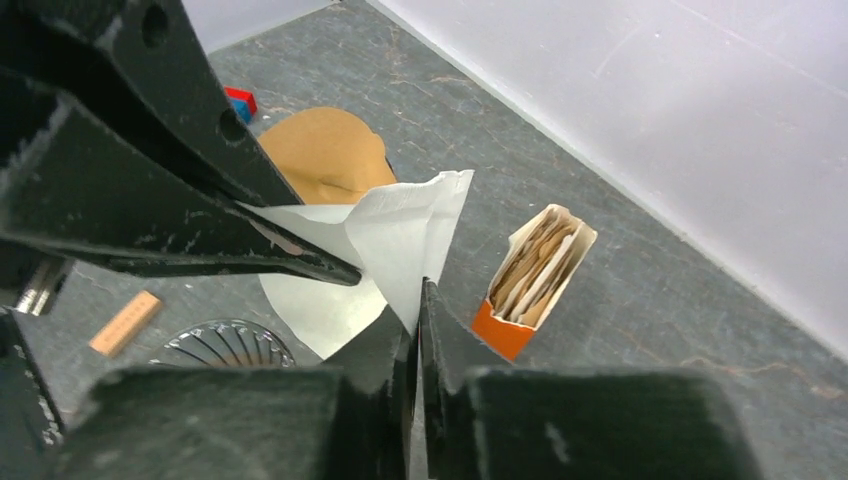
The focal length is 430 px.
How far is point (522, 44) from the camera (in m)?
0.661
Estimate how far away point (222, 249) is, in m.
0.110
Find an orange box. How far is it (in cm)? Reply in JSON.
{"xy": [552, 242], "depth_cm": 43.1}
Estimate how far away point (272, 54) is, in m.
0.736
